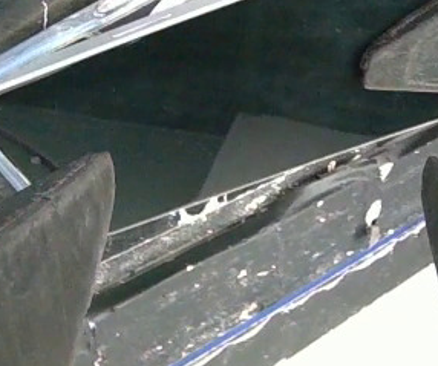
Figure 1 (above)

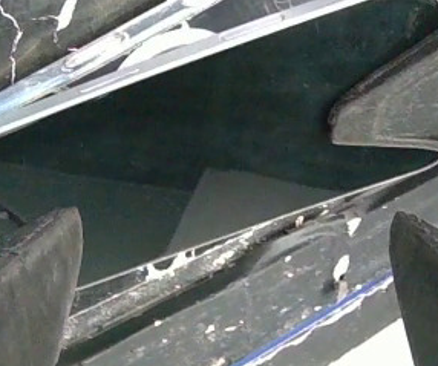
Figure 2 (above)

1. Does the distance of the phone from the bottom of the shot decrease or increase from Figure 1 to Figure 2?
decrease
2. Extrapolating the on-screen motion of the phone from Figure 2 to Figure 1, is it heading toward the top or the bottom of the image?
the top
